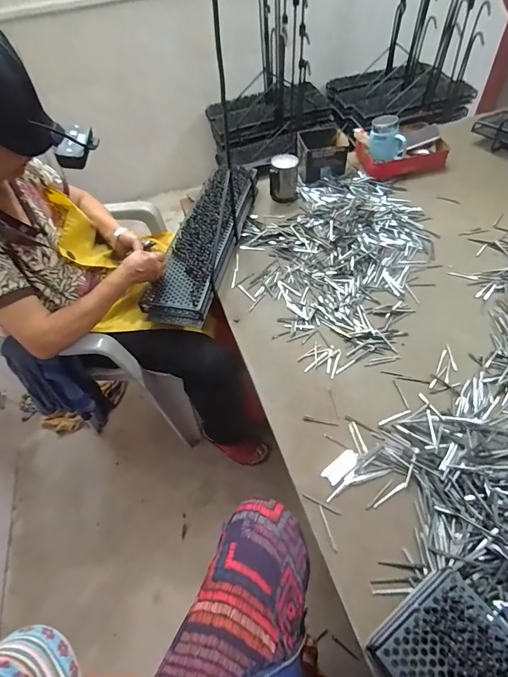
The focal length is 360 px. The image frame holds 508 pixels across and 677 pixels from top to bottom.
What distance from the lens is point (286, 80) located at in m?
1.656

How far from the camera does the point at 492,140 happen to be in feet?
4.056

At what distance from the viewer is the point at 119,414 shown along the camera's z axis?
1.327 meters

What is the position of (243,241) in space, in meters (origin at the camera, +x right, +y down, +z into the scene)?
(-0.031, -0.279, 1.046)

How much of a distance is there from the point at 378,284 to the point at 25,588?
1258 mm

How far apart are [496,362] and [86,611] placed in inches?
46.76

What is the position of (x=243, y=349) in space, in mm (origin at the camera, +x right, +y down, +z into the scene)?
(-23, 24, 795)

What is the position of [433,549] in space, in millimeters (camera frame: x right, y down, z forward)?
(268, 315, 543)

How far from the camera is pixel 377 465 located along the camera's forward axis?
62.6 cm

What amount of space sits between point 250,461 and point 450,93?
200.4 cm

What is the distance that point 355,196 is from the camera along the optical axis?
1.124 m

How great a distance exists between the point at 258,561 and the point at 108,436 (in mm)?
916

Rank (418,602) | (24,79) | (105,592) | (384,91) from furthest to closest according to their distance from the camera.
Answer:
(384,91) → (105,592) → (24,79) → (418,602)

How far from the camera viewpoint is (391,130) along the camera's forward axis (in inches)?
44.31

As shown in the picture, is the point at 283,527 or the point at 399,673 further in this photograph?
the point at 283,527

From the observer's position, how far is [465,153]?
48.52 inches

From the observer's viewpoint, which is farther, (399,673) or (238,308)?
(238,308)

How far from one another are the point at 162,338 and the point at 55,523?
28.03 inches

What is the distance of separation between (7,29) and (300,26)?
129.0cm

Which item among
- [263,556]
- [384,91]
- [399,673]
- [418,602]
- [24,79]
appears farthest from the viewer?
[384,91]

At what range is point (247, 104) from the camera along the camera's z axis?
6.487 ft

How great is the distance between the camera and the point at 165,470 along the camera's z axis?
3.877 feet

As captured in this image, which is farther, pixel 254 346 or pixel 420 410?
pixel 254 346
